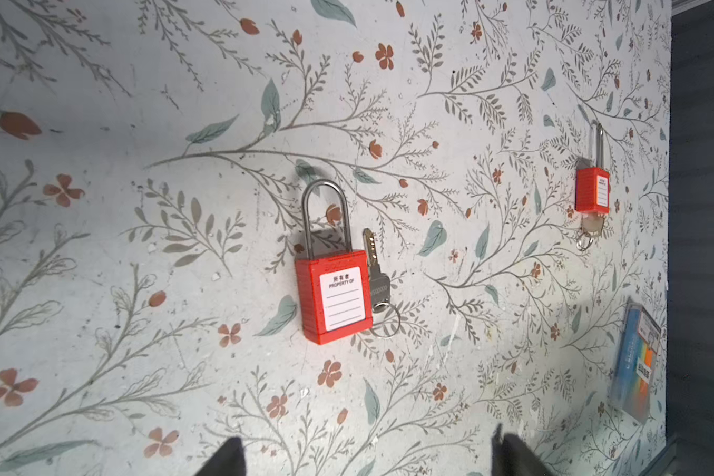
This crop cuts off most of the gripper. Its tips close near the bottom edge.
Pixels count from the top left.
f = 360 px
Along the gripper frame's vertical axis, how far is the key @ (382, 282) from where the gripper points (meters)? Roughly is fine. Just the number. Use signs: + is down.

0.04

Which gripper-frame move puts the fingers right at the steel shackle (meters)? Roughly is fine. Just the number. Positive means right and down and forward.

[-0.03, -0.03, 0.14]

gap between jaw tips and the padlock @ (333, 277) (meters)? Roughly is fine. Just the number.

0.11

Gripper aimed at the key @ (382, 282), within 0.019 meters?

Nope

